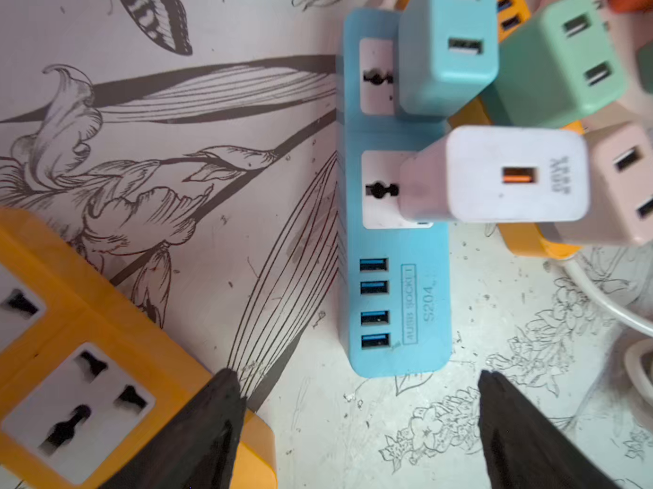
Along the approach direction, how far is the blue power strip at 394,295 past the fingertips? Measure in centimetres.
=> 4.9 centimetres more.
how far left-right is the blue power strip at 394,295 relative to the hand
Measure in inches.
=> Something like 0.5 inches right.
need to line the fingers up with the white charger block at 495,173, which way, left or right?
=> Right, judging by the image.
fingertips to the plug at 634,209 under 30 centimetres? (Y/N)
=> Y
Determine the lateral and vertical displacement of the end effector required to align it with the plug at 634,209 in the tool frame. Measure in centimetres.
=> Move the gripper 10.0 centimetres right and 3.5 centimetres up.
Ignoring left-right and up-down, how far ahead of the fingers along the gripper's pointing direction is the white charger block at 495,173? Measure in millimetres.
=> 34 millimetres from the fingertips.
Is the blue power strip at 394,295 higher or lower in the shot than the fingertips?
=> The blue power strip at 394,295 is higher in the shot.
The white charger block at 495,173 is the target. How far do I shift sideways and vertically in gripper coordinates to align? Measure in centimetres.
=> It's 4.3 centimetres right and 5.1 centimetres up.
